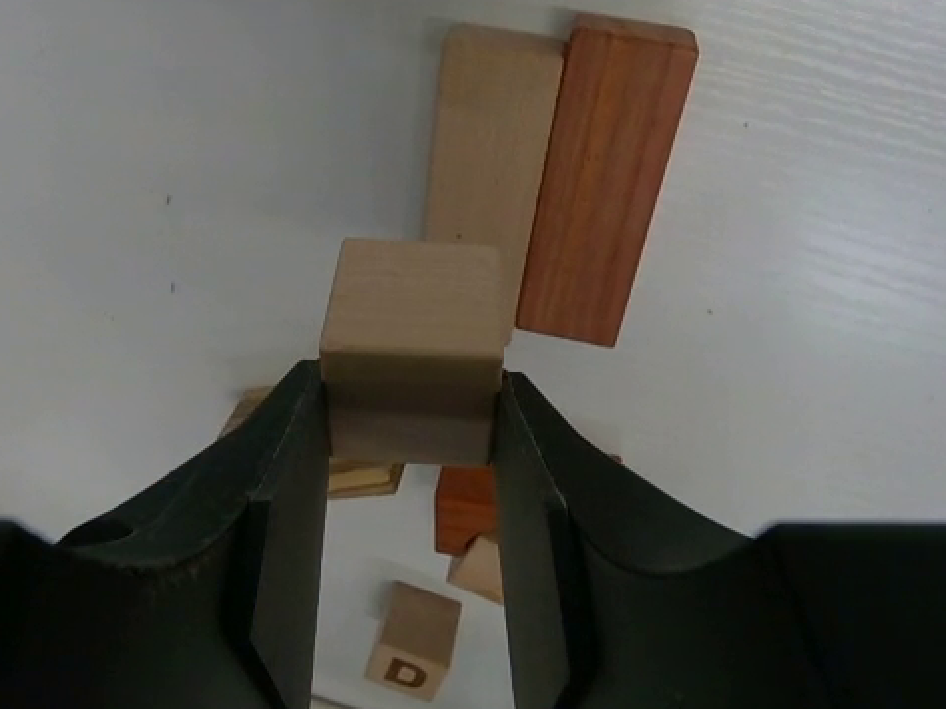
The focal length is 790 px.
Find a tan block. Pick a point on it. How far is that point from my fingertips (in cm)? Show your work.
Where the fingertips would meet: pixel (408, 380), depth ≈ 14.9 cm
Tan block: pixel (498, 76), depth ≈ 19.4 cm
Forward = object depth - fingertip depth = 19.4 - 14.9 = 4.5 cm
Right of the fingertips ≈ 2.2 cm
Down from the fingertips ≈ -6.8 cm
Straight-line distance = sqrt(forward^2 + right^2 + down^2) = sqrt(4.5^2 + 2.2^2 + (-6.8)^2) = 8.4 cm
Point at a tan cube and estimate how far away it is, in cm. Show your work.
Position in the image: (411, 664)
Edge pixels: (401, 691), (432, 592)
Apparent size = sqrt((432 - 401)^2 + (691 - 592)^2) = 104 px
Real size ≈ 4.1 cm
Distance = focal length * real size / apparent size = 790 * 4.1 / 104 = 31.1 cm
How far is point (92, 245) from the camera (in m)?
0.270
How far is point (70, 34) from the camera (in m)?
0.228
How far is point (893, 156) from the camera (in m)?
0.195
